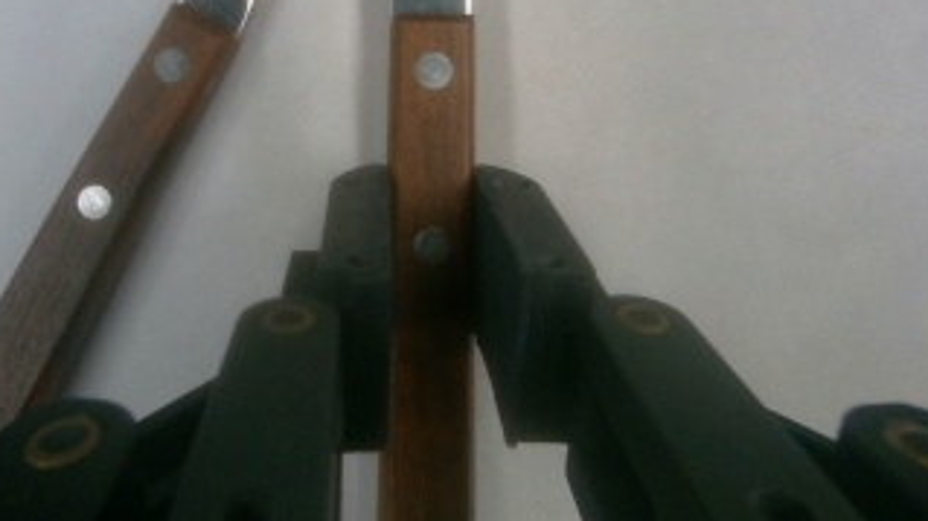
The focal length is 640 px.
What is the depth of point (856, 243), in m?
0.120
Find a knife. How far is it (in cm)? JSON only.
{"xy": [432, 117], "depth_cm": 8.7}
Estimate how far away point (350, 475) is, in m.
0.098
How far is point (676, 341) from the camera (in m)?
0.064
